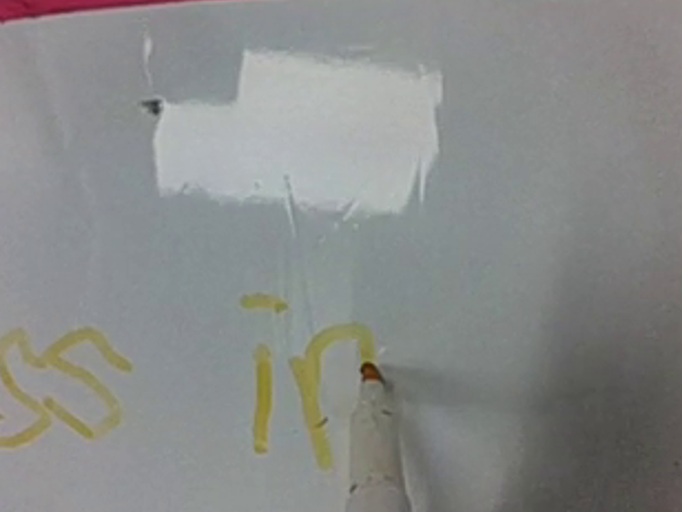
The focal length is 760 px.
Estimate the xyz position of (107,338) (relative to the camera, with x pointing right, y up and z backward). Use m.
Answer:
(-0.047, -0.017, -0.149)

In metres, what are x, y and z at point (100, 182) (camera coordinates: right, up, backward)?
(-0.047, 0.014, -0.144)

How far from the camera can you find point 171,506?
0.16 m

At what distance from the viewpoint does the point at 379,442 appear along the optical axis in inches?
4.78

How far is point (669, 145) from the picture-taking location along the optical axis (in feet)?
0.40

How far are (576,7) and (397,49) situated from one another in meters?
0.03

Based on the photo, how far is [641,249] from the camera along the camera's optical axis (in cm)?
12.6

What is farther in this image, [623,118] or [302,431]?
[302,431]

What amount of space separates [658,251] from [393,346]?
2.01 inches

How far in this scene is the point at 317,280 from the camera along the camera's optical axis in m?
0.14

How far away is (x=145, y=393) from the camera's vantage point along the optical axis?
15.0cm

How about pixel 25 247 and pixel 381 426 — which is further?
pixel 25 247

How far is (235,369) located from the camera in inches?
5.73

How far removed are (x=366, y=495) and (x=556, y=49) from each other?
7.8cm

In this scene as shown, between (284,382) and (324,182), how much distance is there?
3.9 centimetres

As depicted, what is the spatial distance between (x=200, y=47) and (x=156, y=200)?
0.03 meters

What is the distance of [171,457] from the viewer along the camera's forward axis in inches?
6.03

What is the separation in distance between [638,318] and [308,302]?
60mm

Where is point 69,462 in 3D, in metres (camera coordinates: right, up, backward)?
(-0.061, -0.046, -0.160)

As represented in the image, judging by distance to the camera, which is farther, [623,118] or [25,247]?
[25,247]

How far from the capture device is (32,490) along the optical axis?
165 millimetres
